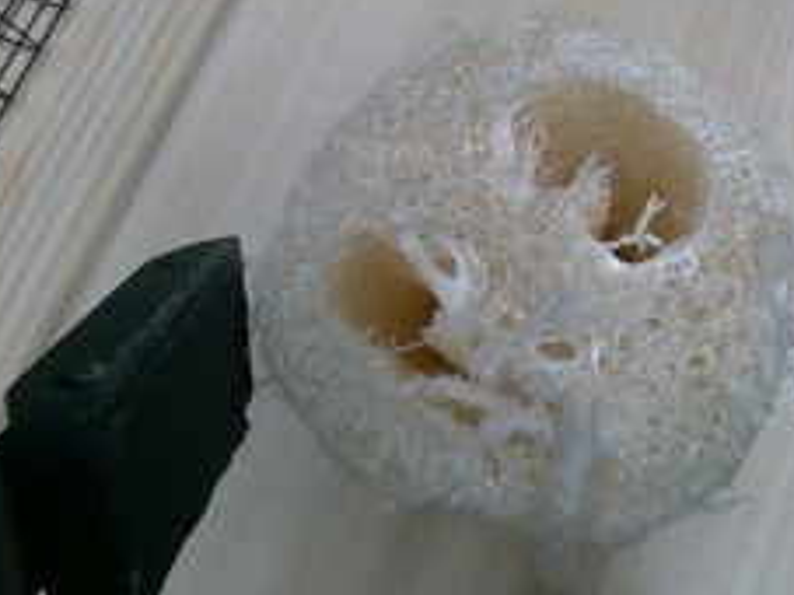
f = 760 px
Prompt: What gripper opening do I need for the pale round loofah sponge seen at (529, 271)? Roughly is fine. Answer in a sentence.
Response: I'd estimate 59 millimeters.

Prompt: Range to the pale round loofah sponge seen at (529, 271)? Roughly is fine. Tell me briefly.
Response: Maybe 83 millimeters.

